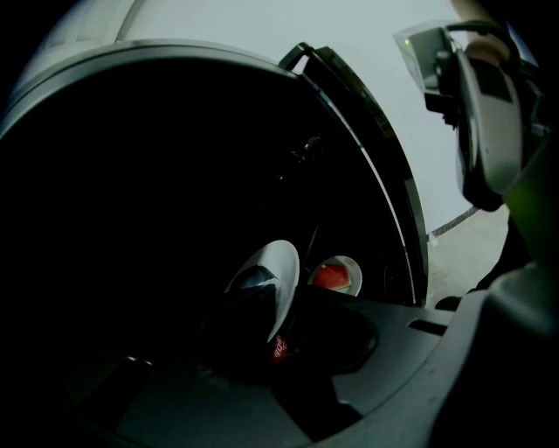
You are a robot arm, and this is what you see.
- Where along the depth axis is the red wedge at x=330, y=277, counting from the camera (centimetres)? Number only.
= 26.0
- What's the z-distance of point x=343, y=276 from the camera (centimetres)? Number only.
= 25.3
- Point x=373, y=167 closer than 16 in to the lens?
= yes
